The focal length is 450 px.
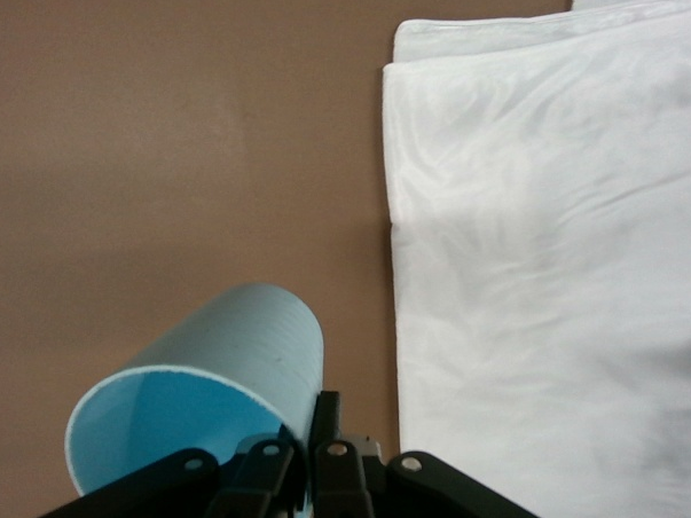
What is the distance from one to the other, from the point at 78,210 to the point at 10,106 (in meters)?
0.088

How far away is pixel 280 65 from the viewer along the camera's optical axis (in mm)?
325

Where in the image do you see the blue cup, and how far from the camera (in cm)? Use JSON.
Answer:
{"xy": [224, 366], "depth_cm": 12.5}

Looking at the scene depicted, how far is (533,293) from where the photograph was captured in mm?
361

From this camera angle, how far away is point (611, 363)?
14.70 inches

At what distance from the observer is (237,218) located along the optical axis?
1.169ft

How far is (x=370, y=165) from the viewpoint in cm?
34.3

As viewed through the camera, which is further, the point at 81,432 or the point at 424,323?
the point at 424,323

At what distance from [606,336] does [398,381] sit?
0.584ft

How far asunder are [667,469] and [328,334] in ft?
1.076

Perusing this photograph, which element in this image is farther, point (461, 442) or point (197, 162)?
point (461, 442)

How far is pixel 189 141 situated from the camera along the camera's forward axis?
13.41 inches

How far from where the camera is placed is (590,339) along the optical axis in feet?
1.210

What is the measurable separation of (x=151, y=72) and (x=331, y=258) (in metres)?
0.194

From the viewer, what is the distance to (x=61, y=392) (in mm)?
402

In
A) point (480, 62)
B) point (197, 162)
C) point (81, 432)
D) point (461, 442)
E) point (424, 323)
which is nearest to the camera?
point (81, 432)

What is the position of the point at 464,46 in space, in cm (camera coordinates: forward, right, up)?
(31.6, 8.4, 15.0)

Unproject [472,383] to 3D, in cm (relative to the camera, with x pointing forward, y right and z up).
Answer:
(38.1, 11.0, -10.8)
